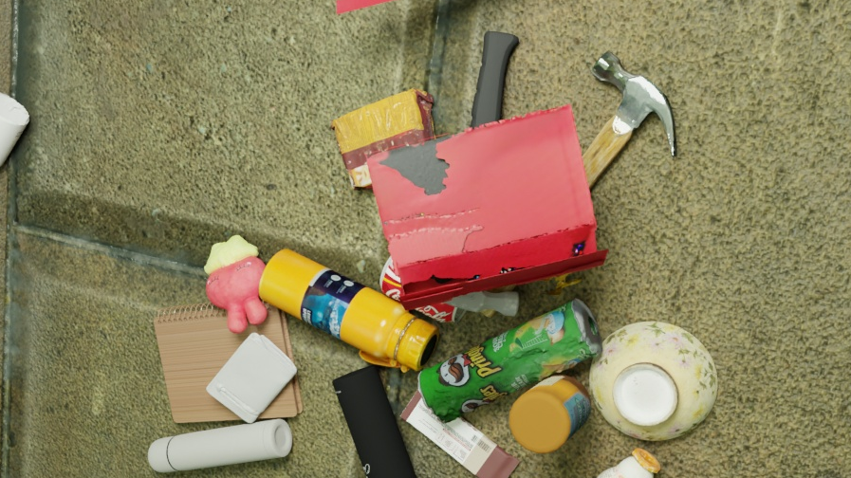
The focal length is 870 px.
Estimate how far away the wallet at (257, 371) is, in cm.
118.3
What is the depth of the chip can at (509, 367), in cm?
103.9
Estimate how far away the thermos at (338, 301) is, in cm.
111.4
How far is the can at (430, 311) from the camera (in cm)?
106.8
